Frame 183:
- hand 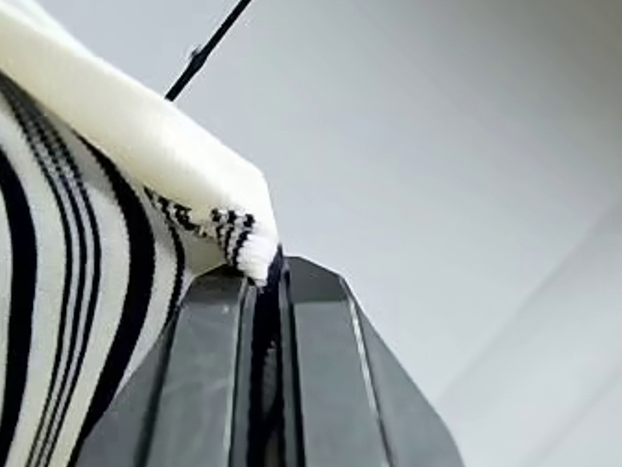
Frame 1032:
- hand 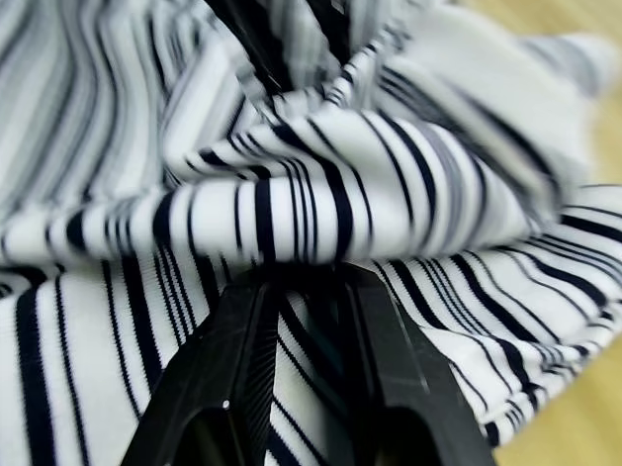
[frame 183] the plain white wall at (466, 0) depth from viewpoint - 56 inches
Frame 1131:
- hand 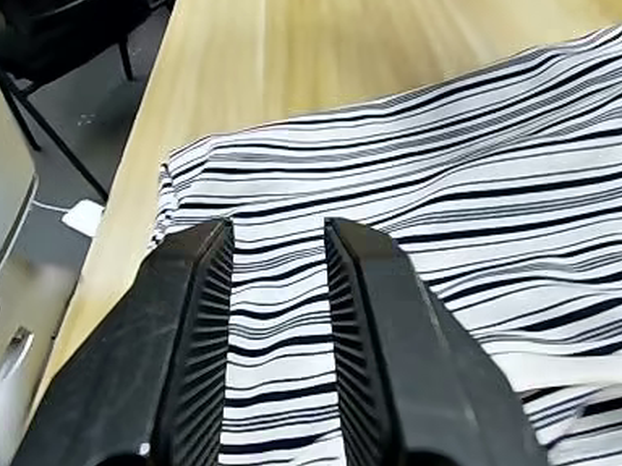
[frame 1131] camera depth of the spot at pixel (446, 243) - 9 inches
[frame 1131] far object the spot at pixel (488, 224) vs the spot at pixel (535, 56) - The spot at pixel (535, 56)
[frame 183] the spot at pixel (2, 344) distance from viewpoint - 4 inches
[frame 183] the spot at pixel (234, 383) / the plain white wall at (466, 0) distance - 60 inches
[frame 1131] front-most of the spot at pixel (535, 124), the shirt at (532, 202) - The shirt at (532, 202)
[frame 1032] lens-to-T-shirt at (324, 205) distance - 3 inches
